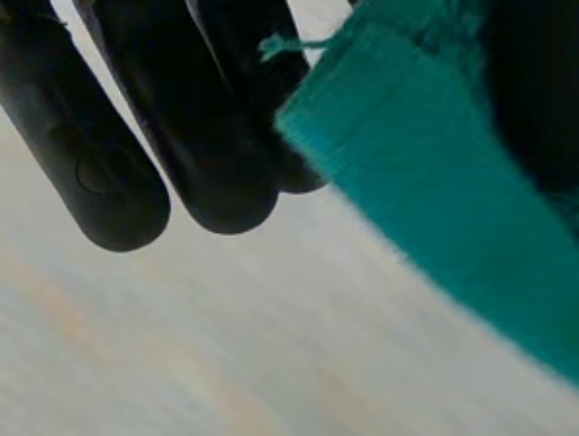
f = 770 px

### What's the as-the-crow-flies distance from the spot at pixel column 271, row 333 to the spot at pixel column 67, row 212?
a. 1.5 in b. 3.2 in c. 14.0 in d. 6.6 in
d

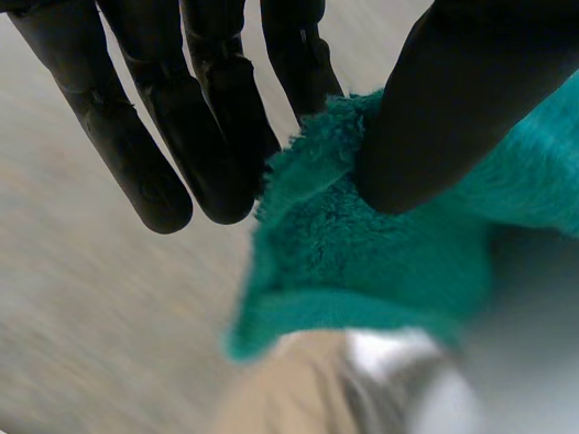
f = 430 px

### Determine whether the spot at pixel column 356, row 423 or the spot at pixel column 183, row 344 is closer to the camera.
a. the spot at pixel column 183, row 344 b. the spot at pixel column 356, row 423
b

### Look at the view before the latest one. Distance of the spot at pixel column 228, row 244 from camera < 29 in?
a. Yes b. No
a

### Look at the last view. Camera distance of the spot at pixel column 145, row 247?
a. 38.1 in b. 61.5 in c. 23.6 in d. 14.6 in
c

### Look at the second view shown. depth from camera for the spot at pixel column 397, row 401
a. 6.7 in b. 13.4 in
b

